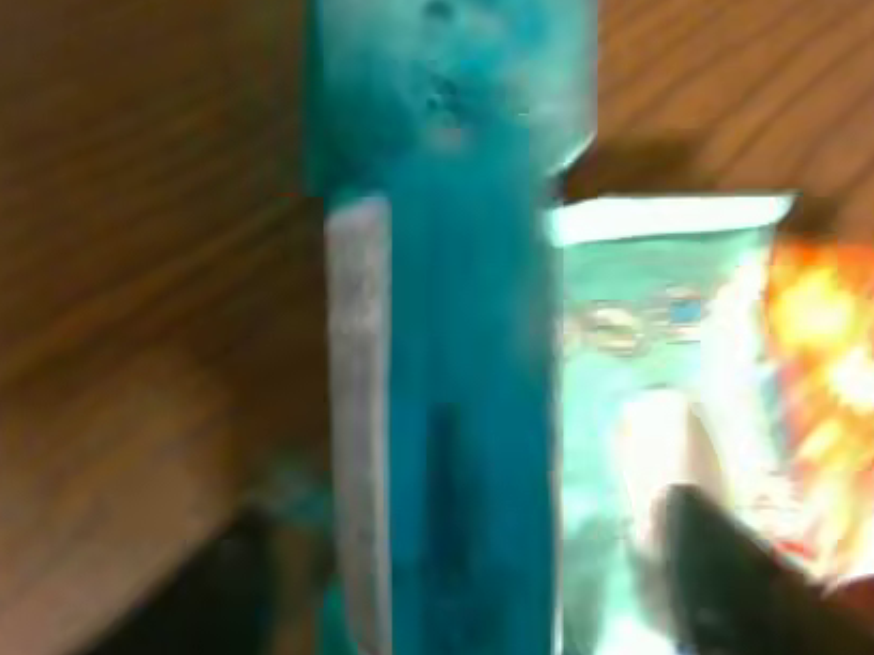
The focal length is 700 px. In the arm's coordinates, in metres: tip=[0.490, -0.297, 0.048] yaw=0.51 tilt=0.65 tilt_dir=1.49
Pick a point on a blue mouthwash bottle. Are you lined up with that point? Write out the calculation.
Blue mouthwash bottle: pixel (453, 5)
Spot straight below the gripper: (351, 494)
Error right in the image ~ -0.008 m (measured in the arm's xy plane; from this camera angle, the point appears right of the landing spot)
Error up in the image ~ 0.069 m
Image right, in the arm's axes = (cos(yaw), sin(yaw)) = (cos(0.51), sin(0.51)) = (0.873, 0.488)
Image up, in the arm's axes = (-sin(yaw), cos(yaw)) = (-0.488, 0.873)
Move = error right * image right + error up * image up = -0.008 * (0.873, 0.488) + 0.069 * (-0.488, 0.873) = (-0.041, 0.056) m
Target = tip + move = (0.490, -0.297) + (-0.041, 0.056) = (0.449, -0.241) m
Distance to move = sqrt((-0.041)**2 + 0.056**2) = 0.069 m
Lined up (within 0.02 m)? 0.069 >= 0.02, so no
